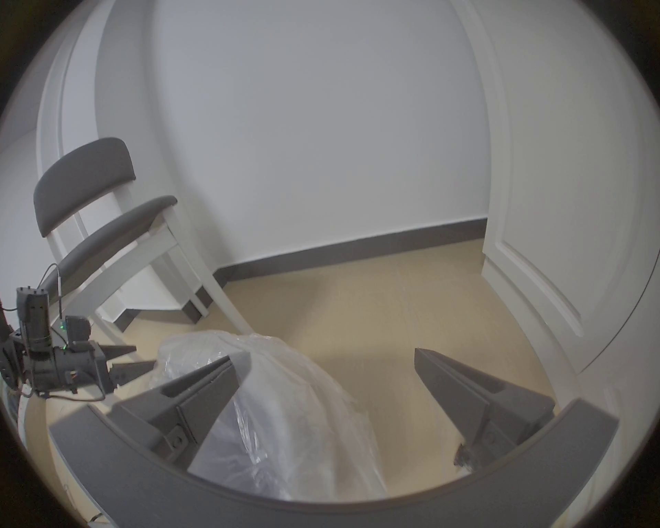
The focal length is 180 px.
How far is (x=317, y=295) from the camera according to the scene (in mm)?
599

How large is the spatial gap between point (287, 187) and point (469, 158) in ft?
2.091

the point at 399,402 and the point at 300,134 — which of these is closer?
the point at 399,402

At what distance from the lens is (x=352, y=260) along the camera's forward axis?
2.342ft

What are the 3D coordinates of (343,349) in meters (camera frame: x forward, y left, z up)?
(0.406, -0.033, -0.206)

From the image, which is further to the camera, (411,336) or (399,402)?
(411,336)

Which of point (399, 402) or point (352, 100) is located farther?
point (352, 100)

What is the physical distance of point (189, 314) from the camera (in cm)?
59.8

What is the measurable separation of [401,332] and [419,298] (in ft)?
0.409

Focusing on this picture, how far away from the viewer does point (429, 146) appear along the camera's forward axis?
1.487 feet

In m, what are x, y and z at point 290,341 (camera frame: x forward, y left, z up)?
(0.464, 0.111, -0.212)

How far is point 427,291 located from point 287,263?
54.6cm

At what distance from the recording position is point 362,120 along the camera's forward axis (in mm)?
438

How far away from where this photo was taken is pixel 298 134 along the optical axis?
47.5 cm

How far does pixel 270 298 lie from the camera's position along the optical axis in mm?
647

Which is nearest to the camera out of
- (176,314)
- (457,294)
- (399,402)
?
(399,402)

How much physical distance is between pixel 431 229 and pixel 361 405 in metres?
0.604

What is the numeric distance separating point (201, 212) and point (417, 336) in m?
0.903

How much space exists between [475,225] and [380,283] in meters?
0.453

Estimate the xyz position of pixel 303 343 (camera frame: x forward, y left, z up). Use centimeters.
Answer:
(44.8, 7.1, -21.1)

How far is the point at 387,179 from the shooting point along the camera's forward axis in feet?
1.744

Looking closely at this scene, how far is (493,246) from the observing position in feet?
1.177

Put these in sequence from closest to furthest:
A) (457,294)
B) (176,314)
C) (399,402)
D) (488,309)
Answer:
(399,402) < (488,309) < (457,294) < (176,314)
